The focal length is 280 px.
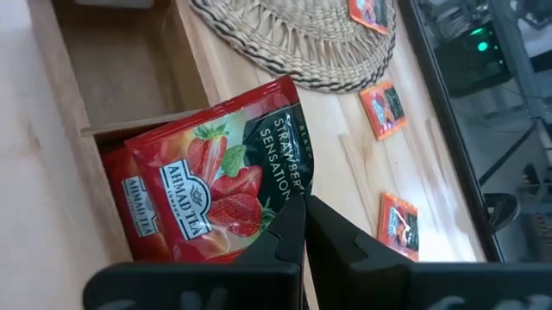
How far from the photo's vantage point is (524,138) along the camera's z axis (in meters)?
3.47

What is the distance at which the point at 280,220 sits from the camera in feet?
0.27

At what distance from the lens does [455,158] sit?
1.483 ft

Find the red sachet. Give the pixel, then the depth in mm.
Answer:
(207,186), 113 mm

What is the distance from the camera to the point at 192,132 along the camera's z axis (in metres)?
0.11

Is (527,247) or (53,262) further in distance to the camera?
(527,247)

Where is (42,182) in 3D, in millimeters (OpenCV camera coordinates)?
(-130, 14, 153)

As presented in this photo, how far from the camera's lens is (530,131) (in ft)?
11.22

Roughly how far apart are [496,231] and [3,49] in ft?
1.96

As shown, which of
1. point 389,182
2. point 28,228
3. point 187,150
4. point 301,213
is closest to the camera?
point 301,213

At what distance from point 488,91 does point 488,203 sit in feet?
9.18

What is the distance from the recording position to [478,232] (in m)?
0.46

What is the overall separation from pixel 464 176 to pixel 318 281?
0.47 m

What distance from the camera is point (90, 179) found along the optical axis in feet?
0.42

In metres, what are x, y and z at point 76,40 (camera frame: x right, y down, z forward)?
(-0.123, -0.071, 0.169)

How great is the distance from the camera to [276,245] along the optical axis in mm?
66

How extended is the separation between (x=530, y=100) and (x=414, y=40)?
9.198ft
